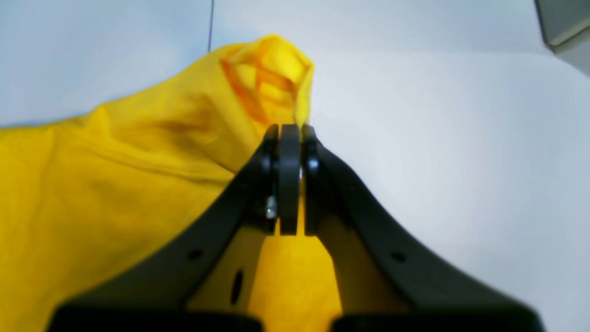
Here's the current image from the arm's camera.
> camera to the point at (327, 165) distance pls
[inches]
3.6 inches.
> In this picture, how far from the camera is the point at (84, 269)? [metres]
0.164 metres.
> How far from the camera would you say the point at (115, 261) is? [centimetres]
16.7 centimetres.
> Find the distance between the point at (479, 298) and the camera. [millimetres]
47 millimetres.
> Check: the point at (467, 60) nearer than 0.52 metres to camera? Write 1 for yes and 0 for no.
1
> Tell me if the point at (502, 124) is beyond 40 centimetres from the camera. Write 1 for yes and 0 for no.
0
